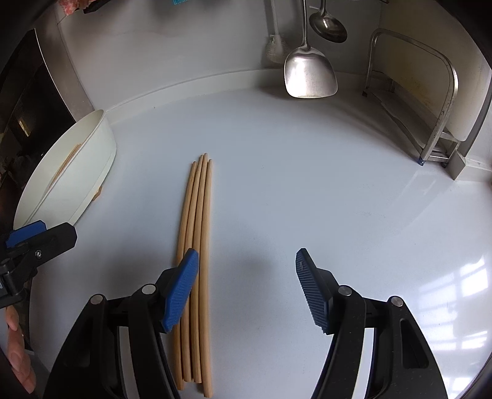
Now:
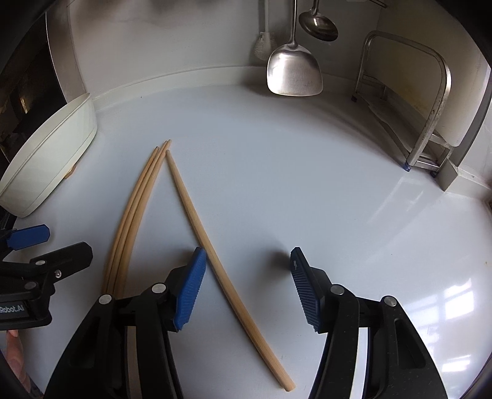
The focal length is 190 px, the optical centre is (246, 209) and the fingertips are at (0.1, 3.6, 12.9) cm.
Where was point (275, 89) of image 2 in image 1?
[293, 93]
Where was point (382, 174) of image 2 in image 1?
[395, 169]
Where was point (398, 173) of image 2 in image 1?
[413, 167]
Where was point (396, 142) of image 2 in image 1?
[409, 139]
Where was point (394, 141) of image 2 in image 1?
[407, 137]
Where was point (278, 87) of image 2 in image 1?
[297, 90]
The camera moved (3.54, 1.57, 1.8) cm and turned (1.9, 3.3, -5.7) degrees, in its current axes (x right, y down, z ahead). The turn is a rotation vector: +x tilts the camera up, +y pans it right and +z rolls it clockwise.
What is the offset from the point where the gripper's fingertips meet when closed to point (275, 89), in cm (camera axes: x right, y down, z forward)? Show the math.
In image 1: (293, 93)
Lens distortion: significant, but it mostly cancels in the depth
Without the rotation = (293, 93) rotated by (-1.9, -3.3, 5.7) degrees = (291, 107)
Parallax in y = 107 - 89 = 18 px
Pixels from centre = 107 - 209 = -102 px
Depth = (focal length * move down - pixels from centre * move ahead) / parallax = (190 * 1.57 - (-102) * 1.8) / 18 = (298.3 - (-183.6)) / 18 = 481.9 / 18 = 26.8 cm
Right of the camera ≈ 4.7 cm
Down from the camera ≈ -20.0 cm
From the fingertips = (right, down, depth) - fingertips = (4.7, -20.0, 26.8) - (0.1, 3.6, 12.9) = (4.6, -23.6, 13.9) cm
Between the fingers? no
